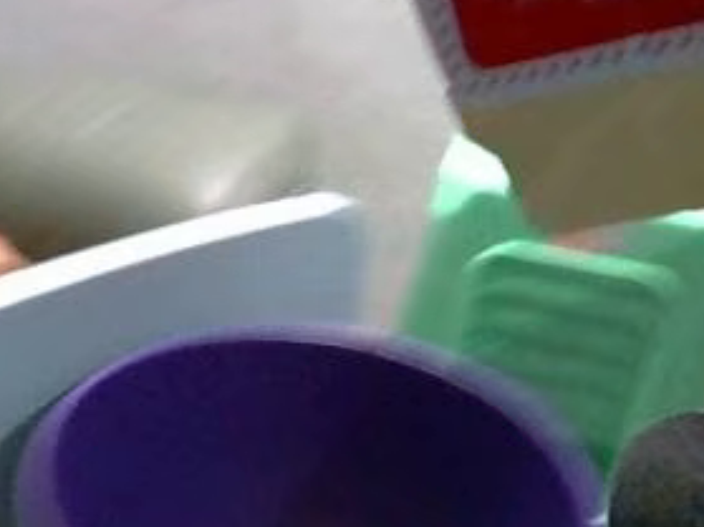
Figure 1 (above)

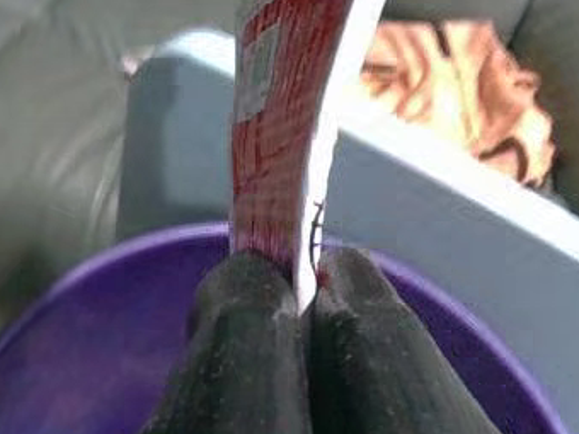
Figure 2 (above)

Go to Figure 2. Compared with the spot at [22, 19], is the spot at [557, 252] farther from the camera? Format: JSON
{"answer": false}
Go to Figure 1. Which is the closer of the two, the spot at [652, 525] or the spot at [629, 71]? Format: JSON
{"answer": "spot at [652, 525]"}
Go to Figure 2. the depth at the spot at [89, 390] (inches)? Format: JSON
{"answer_in": 14.4}
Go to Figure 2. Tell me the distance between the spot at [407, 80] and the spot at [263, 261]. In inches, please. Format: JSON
{"answer_in": 26.2}
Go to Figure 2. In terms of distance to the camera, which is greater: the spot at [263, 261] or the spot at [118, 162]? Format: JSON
{"answer": "spot at [118, 162]"}
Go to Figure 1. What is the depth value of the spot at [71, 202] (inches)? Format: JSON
{"answer_in": 36.4}
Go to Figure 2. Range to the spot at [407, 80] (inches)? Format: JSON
{"answer_in": 28.8}
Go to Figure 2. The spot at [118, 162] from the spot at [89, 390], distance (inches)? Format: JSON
{"answer_in": 8.9}
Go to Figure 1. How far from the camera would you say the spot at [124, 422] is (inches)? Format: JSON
{"answer_in": 21.9}
